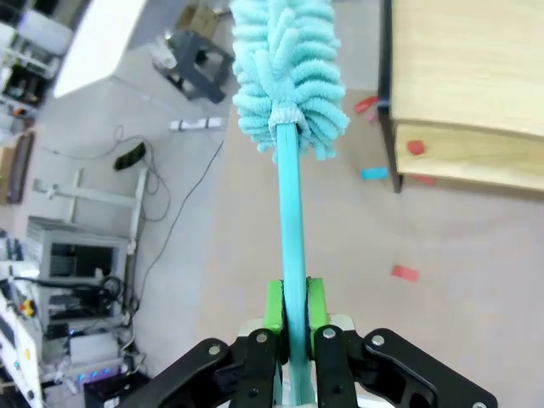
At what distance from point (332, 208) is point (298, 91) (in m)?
0.457

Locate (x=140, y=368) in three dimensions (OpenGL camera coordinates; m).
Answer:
(-0.976, -1.146, -1.870)

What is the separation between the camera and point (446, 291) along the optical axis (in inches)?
18.74

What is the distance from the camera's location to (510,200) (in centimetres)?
44.3

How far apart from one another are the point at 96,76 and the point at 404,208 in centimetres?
124.2

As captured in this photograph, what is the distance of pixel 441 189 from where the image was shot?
0.501 metres

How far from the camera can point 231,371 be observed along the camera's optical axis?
94 mm

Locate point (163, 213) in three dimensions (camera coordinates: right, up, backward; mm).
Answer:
(-728, -29, -1911)

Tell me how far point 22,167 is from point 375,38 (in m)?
2.043

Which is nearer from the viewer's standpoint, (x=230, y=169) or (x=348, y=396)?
(x=348, y=396)

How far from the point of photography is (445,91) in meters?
0.204

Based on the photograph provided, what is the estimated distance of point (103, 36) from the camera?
3.608 ft

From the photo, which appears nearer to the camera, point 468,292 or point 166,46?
point 468,292

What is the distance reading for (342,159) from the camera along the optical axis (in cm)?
58.4

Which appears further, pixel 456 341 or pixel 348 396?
pixel 456 341

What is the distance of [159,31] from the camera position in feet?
7.397

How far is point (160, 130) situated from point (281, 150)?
2.134 metres
